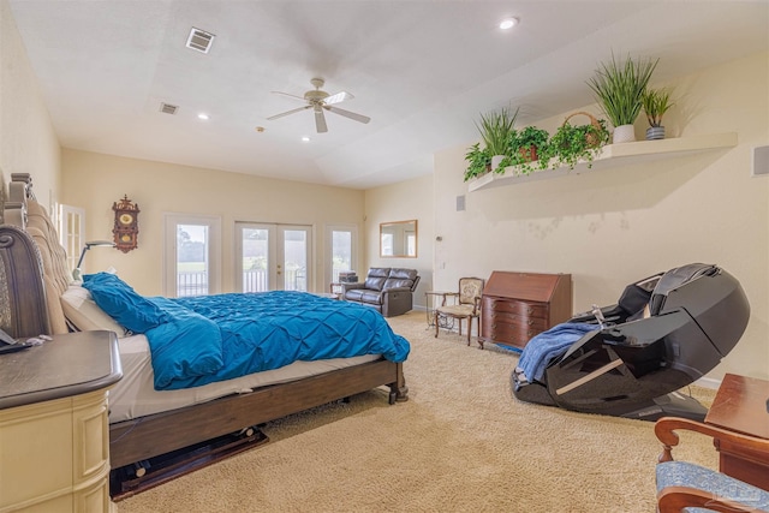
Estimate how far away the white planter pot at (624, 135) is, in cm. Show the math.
Endpoints: (612, 134), (635, 134)
Physical span: about 22.1 cm
Span in pixels = 635 - 612 = 23 px
Focal length: about 350 px
Depth = focal length * physical span / span in pixels = 350 * 22.1 / 23 = 336.3 cm
